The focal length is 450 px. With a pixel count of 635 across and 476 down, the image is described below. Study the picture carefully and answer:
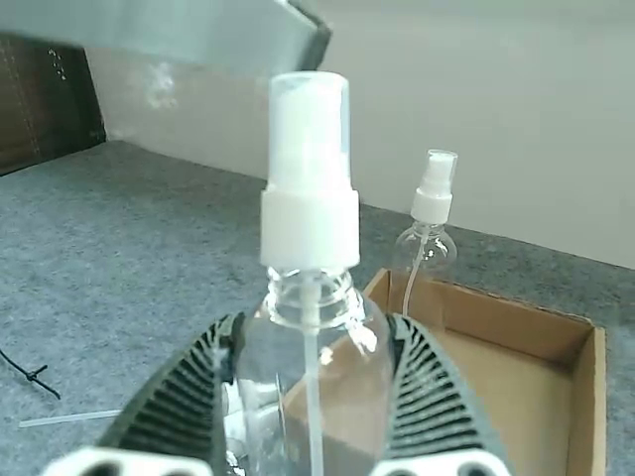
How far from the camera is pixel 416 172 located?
0.48 m

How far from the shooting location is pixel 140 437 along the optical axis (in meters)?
0.08

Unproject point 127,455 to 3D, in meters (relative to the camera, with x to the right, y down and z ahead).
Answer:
(-0.032, 0.035, 0.072)

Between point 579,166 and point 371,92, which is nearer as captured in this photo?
point 579,166

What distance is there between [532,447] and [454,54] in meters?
0.33

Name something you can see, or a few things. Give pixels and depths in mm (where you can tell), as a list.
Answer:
- clear bottle (313, 376)
- thin black tie (31, 376)
- cardboard box (516, 367): 313 mm

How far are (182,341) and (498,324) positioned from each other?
235 mm

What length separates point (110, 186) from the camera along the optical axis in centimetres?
58.1

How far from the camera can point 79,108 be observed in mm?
681

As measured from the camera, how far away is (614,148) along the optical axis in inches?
15.07

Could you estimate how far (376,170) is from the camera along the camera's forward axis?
50.9 centimetres

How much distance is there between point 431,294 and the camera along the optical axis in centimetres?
29.8

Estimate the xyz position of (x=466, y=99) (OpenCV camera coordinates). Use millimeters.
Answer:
(131, -132, 426)

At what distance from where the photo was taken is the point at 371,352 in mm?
103

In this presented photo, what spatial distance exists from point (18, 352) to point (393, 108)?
1.291 feet

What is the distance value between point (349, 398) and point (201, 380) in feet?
0.11

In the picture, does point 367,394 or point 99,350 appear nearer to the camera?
point 367,394

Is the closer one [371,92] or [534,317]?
[534,317]
